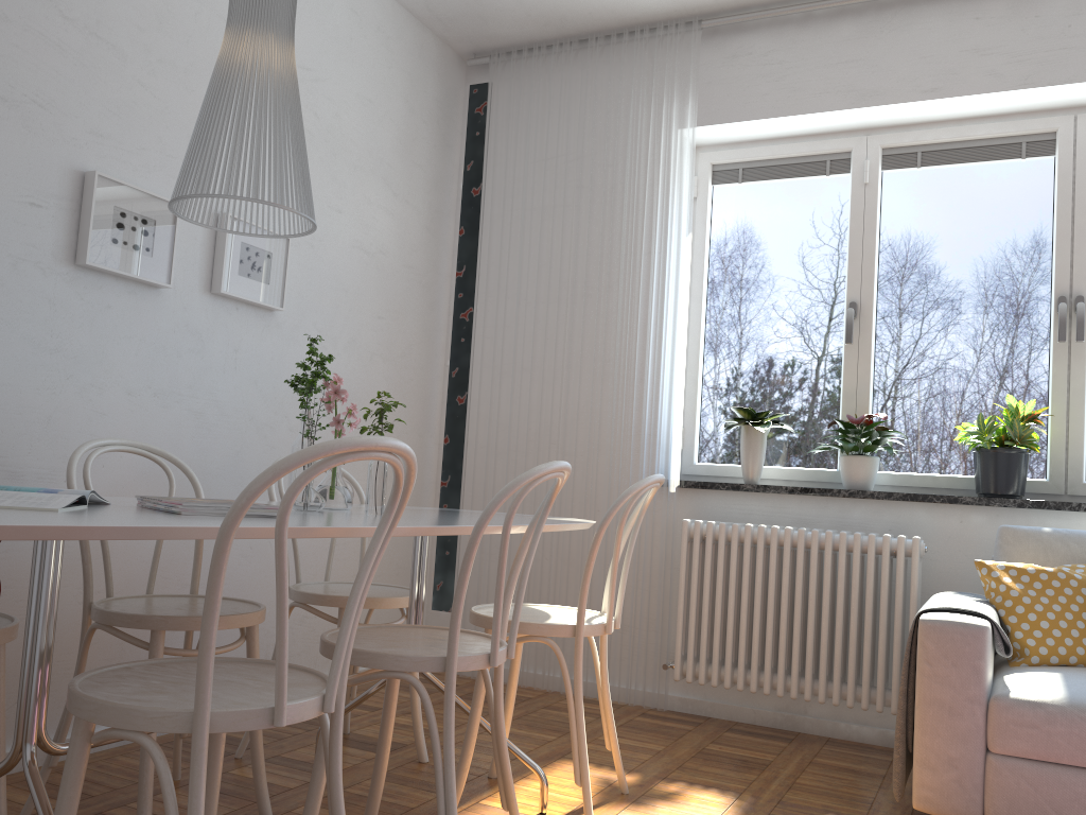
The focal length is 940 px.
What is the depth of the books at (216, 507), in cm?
178.6
